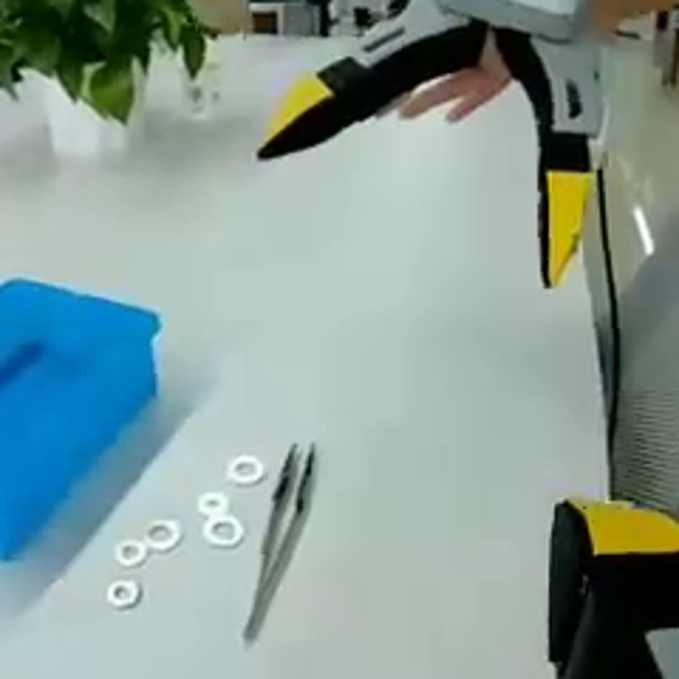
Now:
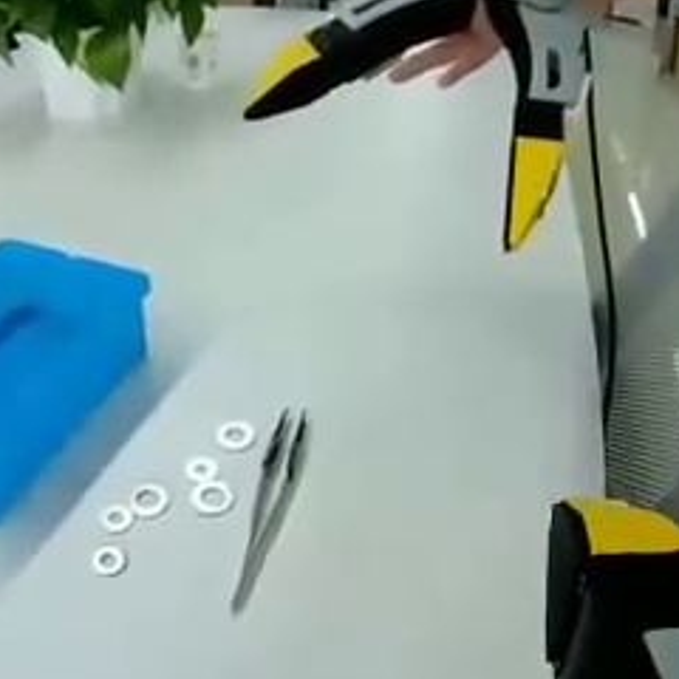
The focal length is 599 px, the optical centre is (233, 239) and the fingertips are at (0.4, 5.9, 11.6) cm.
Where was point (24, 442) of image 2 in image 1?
[36, 478]
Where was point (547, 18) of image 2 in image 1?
[561, 49]
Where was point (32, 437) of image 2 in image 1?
[44, 472]
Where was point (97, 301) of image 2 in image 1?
[106, 339]
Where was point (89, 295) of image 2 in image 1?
[98, 333]
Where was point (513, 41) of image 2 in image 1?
[526, 73]
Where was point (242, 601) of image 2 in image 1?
[254, 631]
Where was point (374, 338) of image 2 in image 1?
[382, 372]
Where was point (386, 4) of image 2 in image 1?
[397, 40]
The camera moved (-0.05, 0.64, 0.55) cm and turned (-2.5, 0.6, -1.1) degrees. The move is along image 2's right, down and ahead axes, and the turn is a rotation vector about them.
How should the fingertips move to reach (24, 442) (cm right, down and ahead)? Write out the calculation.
In image 1: (36, 478)
Lens distortion: too large to triangulate
Depth: about 25.8 cm
Right of the camera: about -9.8 cm
Down from the camera: about 9.6 cm
Offset = (right, down, depth) - fingertips = (-9.8, 9.6, 25.8) - (0.4, 5.9, 11.6) = (-10.2, 3.7, 14.2) cm
Between the fingers? no
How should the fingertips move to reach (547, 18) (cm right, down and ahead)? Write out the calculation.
In image 1: (561, 49)
Lens distortion: too large to triangulate
Depth: about 24.5 cm
Right of the camera: about 15.1 cm
Down from the camera: about -10.6 cm
Offset = (right, down, depth) - fingertips = (15.1, -10.6, 24.5) - (0.4, 5.9, 11.6) = (14.7, -16.5, 12.9) cm
Between the fingers? no
